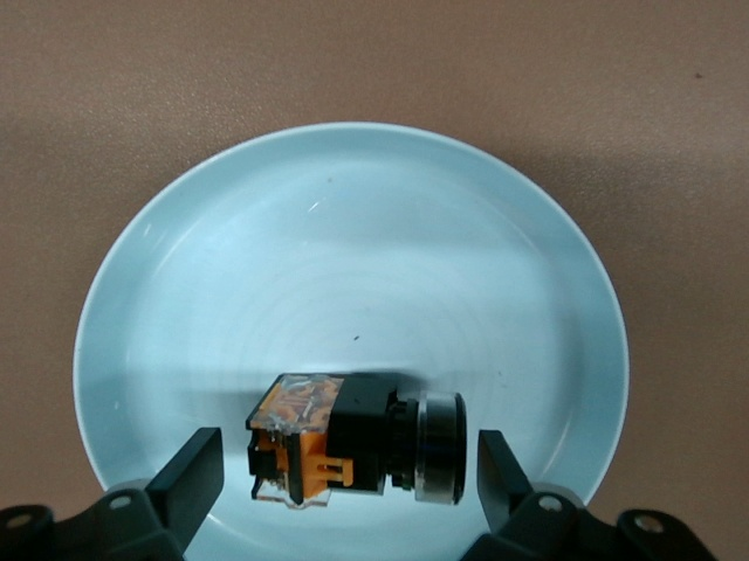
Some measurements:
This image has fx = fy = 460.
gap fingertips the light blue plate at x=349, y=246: 0.076 metres
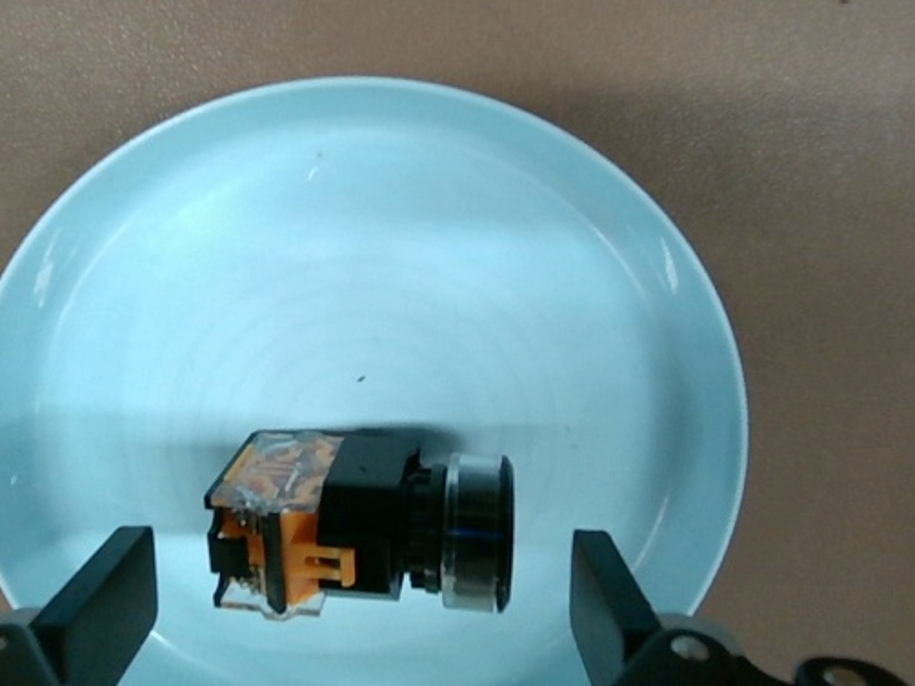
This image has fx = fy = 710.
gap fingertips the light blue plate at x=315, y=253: 0.075 metres
